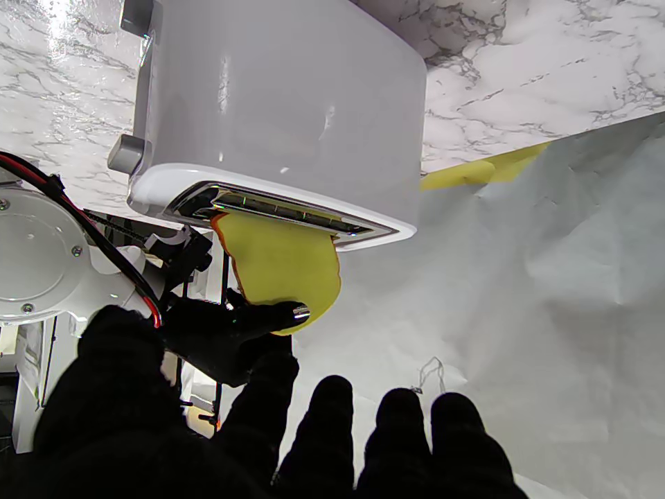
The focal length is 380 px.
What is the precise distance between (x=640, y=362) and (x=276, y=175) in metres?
0.688

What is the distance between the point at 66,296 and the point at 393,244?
2.496 feet

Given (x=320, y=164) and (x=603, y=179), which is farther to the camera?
(x=603, y=179)

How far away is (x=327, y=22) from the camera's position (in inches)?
10.28

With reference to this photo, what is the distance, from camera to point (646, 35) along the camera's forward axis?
1.075 ft

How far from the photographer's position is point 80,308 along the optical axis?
0.790 ft

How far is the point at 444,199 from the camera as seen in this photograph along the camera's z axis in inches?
34.99

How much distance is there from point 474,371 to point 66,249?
2.594 feet

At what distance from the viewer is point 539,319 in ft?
2.491

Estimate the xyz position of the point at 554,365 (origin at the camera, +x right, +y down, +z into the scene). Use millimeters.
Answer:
(403, 212, 709)

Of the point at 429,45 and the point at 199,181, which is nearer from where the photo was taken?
the point at 199,181

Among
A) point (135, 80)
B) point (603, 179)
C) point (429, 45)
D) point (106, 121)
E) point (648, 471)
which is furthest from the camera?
point (603, 179)

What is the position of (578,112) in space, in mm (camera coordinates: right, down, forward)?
(268, -149, 438)

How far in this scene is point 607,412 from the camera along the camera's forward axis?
2.028ft

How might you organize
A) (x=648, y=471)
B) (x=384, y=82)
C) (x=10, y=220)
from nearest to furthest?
(x=10, y=220)
(x=384, y=82)
(x=648, y=471)

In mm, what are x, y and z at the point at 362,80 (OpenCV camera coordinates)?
(21, -119, 275)

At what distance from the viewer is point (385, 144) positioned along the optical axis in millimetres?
287

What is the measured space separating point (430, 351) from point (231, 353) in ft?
2.052

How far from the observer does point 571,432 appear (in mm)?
642

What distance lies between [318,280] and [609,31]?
1.031ft

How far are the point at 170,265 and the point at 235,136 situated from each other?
0.445 feet

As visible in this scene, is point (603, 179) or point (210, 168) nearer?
point (210, 168)

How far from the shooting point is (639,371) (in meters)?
0.617
